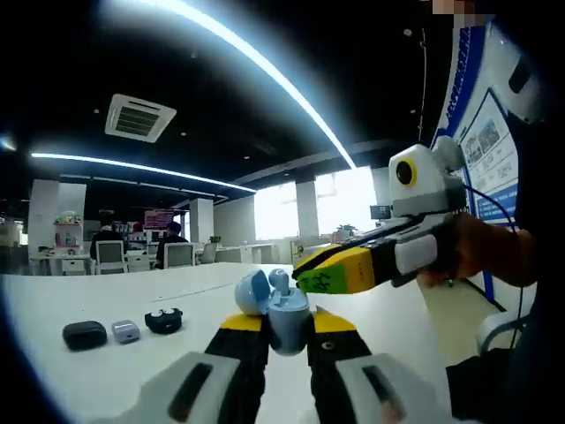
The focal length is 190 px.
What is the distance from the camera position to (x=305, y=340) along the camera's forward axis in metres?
0.09

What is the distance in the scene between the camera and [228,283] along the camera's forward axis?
1.968 feet

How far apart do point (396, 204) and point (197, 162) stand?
14.023 ft

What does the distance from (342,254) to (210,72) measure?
2.25 metres

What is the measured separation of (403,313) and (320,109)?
2.92 metres

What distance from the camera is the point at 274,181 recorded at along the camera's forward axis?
18.797 feet

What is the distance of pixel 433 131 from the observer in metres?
2.29

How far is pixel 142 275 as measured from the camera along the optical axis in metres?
0.66

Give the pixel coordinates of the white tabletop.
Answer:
[115,371]

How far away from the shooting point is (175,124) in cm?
212.3

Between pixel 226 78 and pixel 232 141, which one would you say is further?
pixel 232 141

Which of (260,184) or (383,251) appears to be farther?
(260,184)

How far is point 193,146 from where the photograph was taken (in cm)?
292.0

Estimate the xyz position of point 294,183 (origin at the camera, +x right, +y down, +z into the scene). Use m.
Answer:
(0.228, -1.256, 5.677)

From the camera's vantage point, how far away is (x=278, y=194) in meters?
5.90

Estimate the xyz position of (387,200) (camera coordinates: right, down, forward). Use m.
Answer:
(2.563, -0.604, 4.208)

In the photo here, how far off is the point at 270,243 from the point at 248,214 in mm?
1355

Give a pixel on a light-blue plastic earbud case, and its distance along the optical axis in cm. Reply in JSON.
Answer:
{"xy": [281, 311], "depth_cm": 8.5}

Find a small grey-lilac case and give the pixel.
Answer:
(125,331)

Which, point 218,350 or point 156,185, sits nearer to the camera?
point 218,350

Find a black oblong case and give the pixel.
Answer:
[85,335]
